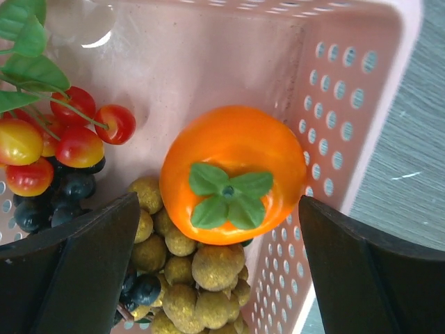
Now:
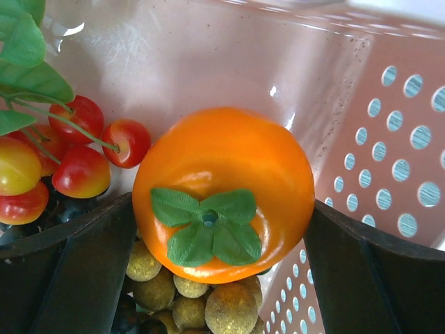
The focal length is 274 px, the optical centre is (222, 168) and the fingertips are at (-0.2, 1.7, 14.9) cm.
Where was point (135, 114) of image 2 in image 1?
[122, 101]
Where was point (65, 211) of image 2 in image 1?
[67, 182]
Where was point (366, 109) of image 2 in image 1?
[309, 82]
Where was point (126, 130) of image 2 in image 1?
[113, 112]
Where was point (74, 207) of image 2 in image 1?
[75, 180]
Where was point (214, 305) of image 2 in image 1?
[198, 259]
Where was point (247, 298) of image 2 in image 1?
[227, 253]
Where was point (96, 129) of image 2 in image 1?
[89, 111]
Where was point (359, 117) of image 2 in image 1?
[306, 90]
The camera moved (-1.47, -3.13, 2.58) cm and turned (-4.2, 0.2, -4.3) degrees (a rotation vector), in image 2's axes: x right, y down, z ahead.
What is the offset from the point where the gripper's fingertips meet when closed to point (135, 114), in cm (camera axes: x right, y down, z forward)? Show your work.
Match in image 1: (122, 101)
Lens distortion: small
With the camera's turn undone = (122, 101) rotated by (4.2, -0.2, 4.3) degrees = (125, 72)
Disparity in y = 72 - 114 = -42 px
Pixels from centre = 72 - 168 = -96 px
Depth = (focal length * move down - pixels from centre * move ahead) / disparity = (274 * (-3.13) - (-96) * 2.58) / (-42) = (-857.62 - (-247.68)) / (-42) = -609.94 / (-42) = 14.5 cm
Right of the camera = (x - centre x) * depth / focal length = (135 - 222) * 14.5 / 274 = -4.6 cm
Down from the camera = (y - centre y) * depth / focal length = (114 - 168) * 14.5 / 274 = -2.9 cm
Offset = (right, down, depth) - fingertips = (-4.6, -2.9, 14.5) - (-0.2, 1.7, 14.9) = (-4.4, -4.6, -0.4) cm
Is that point where the fingertips would close? no
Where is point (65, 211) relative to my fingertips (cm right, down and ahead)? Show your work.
Match in image 1: (67, 182)
Lens distortion: small
With the camera's turn undone = (67, 182) rotated by (4.2, -0.2, 4.3) degrees = (66, 150)
Disparity in y = 150 - 211 = -61 px
Pixels from centre = 150 - 168 = -18 px
Depth = (focal length * move down - pixels from centre * move ahead) / disparity = (274 * (-3.13) - (-18) * 2.58) / (-61) = (-857.62 - (-46.44)) / (-61) = -811.18 / (-61) = 13.3 cm
Right of the camera ≈ -7.8 cm
Down from the camera ≈ 2.1 cm
Offset = (right, down, depth) - fingertips = (-7.8, 2.1, 13.3) - (-0.2, 1.7, 14.9) = (-7.6, 0.4, -1.6) cm
Is that point where the fingertips would close? no
